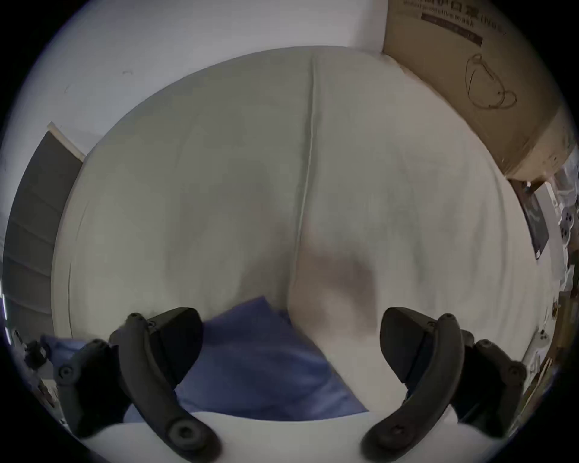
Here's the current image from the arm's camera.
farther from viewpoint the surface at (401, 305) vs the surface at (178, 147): the surface at (178, 147)
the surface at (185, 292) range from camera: 0.108 m
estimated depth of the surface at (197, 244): 0.119 m
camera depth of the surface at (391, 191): 0.115 m
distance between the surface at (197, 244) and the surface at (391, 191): 0.154 m
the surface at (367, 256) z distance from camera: 0.102 m
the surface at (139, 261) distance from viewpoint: 0.122 m
